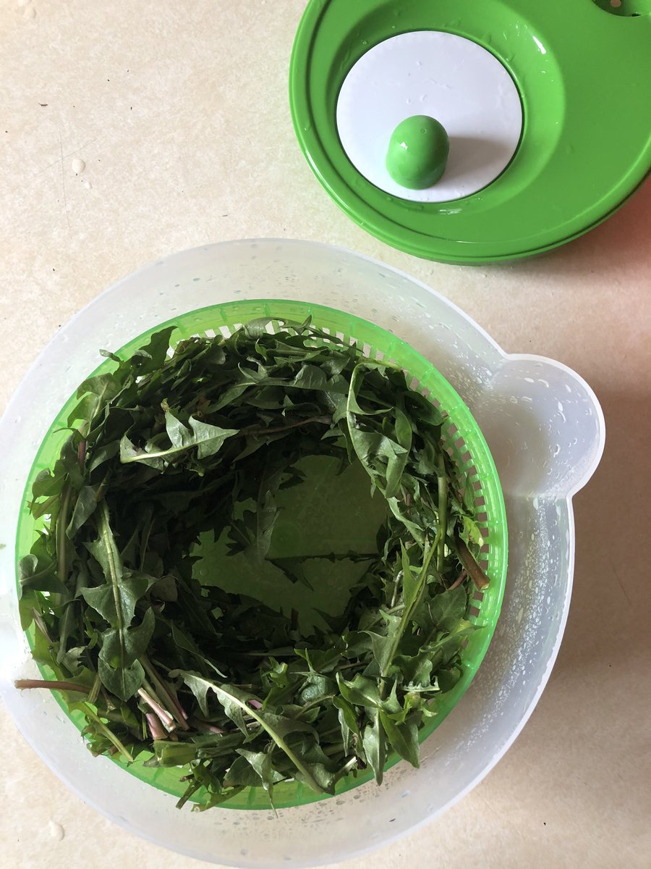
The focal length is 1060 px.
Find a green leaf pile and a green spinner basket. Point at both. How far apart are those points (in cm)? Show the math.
Green leaf pile: pixel (225, 640), depth: about 52.1 cm
Green spinner basket: pixel (457, 449), depth: about 52.4 cm
Offset in the image plane: about 14.8 cm
Depth offset = 52.4 - 52.1 = 0.3 cm
Distance = sqrt(offset in the image plane^2 + depth offset^2) = sqrt(14.8^2 + 0.3^2) = 14.8 cm
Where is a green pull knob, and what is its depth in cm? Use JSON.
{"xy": [417, 152], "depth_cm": 53.3}
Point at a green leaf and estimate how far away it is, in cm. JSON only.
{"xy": [179, 442], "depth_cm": 45.7}
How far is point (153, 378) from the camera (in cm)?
48.2
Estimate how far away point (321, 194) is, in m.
0.571
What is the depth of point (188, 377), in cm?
48.9
